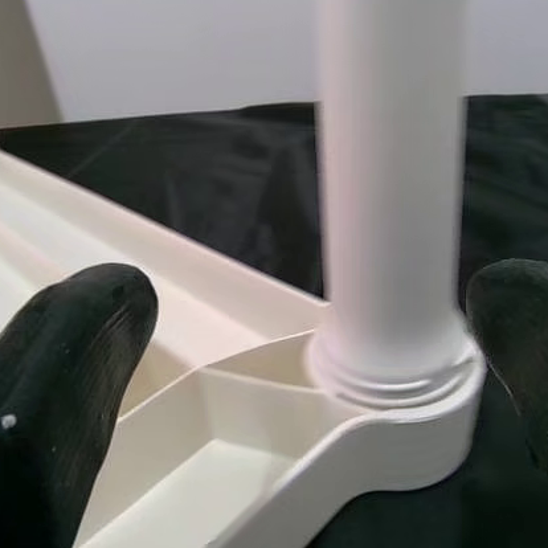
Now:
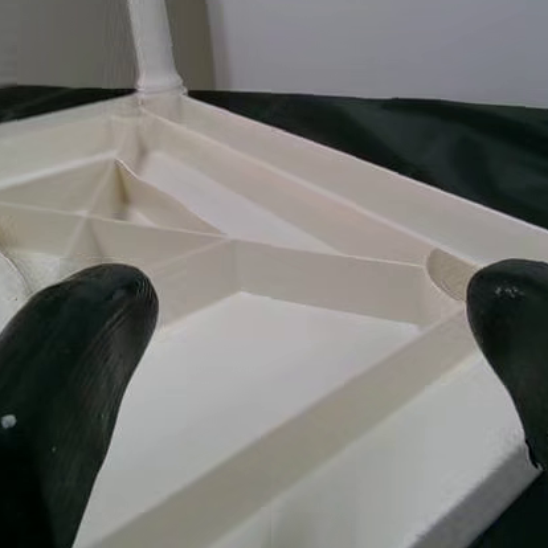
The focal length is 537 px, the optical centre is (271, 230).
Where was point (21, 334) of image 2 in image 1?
on the gripper
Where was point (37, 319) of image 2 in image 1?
on the gripper
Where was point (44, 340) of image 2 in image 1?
on the gripper
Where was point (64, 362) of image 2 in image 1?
on the gripper
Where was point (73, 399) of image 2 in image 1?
on the gripper
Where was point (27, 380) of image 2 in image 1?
on the gripper
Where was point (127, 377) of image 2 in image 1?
on the gripper
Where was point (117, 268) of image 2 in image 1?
on the gripper
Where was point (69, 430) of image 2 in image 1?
on the gripper
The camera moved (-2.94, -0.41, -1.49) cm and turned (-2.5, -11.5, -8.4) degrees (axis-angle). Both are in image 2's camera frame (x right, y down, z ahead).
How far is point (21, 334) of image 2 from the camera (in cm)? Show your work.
Match in image 1: it moves with the camera, so can't triangulate
Depth by eye: about 6.9 cm
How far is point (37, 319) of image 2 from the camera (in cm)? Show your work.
Match in image 1: it moves with the camera, so can't triangulate
Depth by eye: about 7.2 cm
